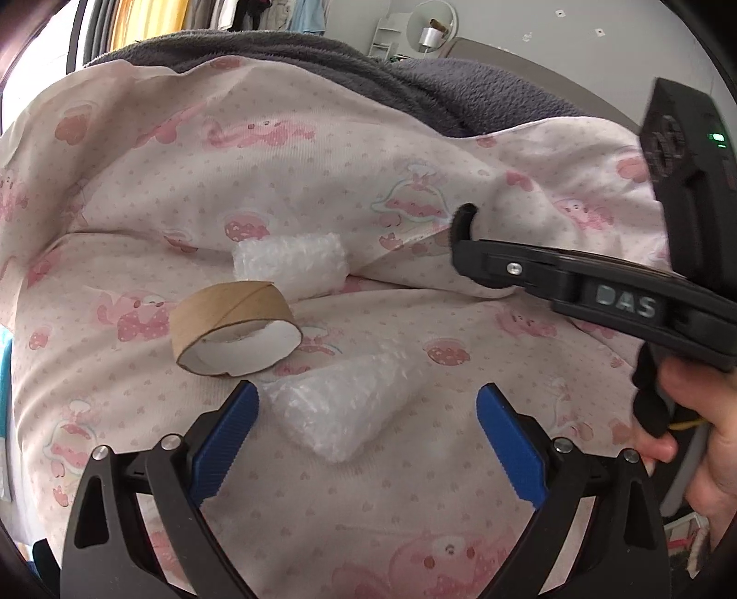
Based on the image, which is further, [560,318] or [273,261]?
[560,318]

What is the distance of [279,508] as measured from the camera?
0.269ft

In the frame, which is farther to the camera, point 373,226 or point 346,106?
point 346,106

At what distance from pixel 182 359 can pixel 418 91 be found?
32.7 cm

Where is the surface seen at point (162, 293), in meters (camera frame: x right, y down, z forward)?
(-0.120, -0.007, 0.136)

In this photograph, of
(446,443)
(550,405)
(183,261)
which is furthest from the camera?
(183,261)

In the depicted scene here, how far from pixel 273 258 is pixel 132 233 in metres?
0.133

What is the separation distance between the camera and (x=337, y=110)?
192mm

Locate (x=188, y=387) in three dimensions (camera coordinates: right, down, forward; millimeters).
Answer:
(-80, 37, 105)

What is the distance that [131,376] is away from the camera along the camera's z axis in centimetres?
9.6

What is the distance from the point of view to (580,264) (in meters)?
0.070

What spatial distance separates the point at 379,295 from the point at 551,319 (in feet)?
0.552

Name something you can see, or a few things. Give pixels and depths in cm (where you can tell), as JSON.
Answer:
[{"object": "brown cardboard tape ring", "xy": [234, 334]}, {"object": "pink patterned bedsheet", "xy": [138, 194], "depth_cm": 13.2}, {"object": "grey fleece blanket", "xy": [414, 87], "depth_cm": 24.6}, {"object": "bubble-wrap roll", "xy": [289, 265], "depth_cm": 13.8}, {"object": "bubble-wrap wad", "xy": [341, 410], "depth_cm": 9.6}]

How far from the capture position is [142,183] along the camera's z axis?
13.1 cm

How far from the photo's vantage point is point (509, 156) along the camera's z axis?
8.58 inches

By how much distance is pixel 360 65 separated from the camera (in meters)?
0.211

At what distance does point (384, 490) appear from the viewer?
9.7cm

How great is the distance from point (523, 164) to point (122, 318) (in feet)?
1.085
